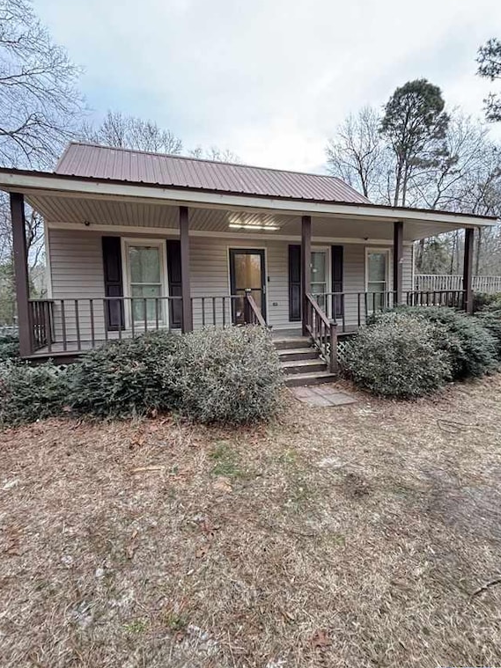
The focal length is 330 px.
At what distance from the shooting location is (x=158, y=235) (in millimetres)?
7205

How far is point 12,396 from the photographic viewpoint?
4.03 meters

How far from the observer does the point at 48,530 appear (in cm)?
233

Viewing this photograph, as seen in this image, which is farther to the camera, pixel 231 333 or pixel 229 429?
pixel 231 333

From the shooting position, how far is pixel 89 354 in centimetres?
453

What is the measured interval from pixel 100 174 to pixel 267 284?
4.45 meters

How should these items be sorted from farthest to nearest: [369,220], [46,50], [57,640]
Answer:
[46,50]
[369,220]
[57,640]

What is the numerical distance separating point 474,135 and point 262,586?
2229 centimetres

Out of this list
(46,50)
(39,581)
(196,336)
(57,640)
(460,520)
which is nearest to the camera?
(57,640)

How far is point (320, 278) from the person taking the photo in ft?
29.2

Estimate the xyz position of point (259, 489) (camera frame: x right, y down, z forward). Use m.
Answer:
(0.07, 1.30, 2.81)

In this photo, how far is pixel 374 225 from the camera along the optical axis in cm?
783

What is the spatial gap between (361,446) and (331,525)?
139cm

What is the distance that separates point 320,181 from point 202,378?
27.5 feet

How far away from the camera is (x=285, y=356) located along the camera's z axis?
5.92m

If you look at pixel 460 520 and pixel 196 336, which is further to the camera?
pixel 196 336

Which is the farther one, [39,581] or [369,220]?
[369,220]

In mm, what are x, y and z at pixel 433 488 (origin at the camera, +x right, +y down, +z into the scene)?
(1531, 1290, 2804)

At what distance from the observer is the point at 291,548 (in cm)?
214

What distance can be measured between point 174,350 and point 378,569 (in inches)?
131

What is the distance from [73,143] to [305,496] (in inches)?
376

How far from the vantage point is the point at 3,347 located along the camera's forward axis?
5.47 meters

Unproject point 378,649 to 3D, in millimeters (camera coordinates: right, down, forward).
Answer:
(572, 1408, 1523)
